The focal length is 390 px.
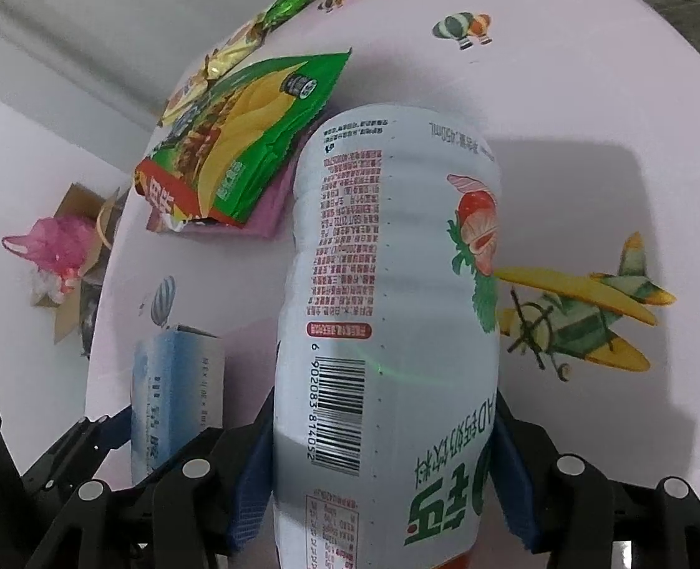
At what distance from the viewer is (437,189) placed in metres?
0.092

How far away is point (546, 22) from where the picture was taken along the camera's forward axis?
0.541 ft

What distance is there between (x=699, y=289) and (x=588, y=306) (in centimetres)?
4.3

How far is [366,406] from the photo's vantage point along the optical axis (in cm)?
8.2

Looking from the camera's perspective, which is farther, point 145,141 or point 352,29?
point 145,141

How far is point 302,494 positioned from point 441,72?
0.217 meters

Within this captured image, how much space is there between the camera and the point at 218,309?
0.777 feet

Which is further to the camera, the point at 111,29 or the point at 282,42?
the point at 111,29

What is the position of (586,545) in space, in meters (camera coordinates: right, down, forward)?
(0.041, 0.046, 0.046)

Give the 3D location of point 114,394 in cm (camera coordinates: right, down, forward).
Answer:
(-22.4, 10.0, 30.2)

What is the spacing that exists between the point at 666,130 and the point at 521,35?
0.106 meters

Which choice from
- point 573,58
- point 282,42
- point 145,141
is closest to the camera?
point 573,58

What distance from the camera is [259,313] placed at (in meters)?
0.210

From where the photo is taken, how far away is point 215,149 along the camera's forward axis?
233 mm

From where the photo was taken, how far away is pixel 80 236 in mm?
1070

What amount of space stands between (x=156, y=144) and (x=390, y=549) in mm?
584

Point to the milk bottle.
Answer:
(385, 336)

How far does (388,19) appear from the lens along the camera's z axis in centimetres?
25.4
